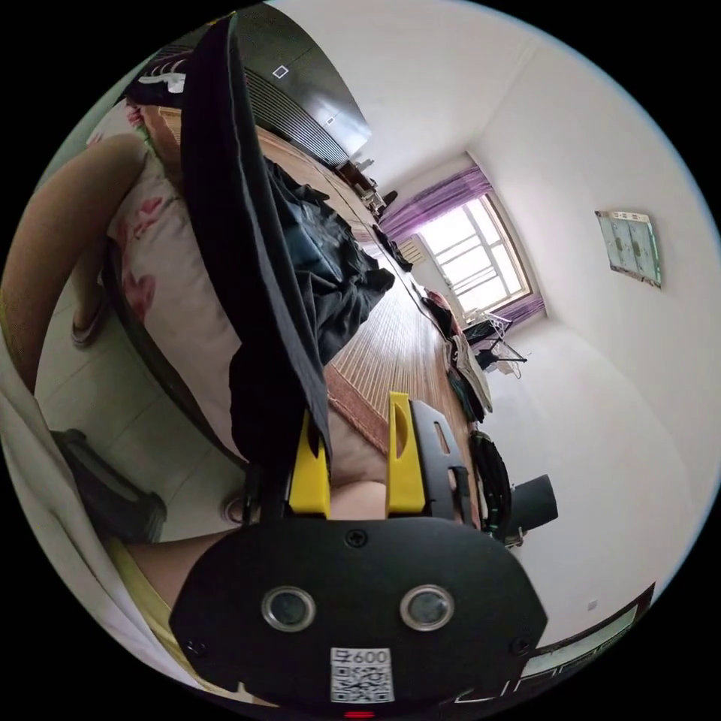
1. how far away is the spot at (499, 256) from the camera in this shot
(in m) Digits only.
3.42
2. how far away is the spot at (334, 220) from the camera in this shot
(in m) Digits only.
0.58
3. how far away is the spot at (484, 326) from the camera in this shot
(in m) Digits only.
2.95
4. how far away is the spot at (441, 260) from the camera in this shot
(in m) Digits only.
3.78
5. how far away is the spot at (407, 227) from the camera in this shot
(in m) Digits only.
3.39
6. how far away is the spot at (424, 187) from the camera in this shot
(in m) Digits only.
2.94
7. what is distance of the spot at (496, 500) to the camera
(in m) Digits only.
0.57
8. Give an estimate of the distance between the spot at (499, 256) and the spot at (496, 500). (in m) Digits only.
4.67
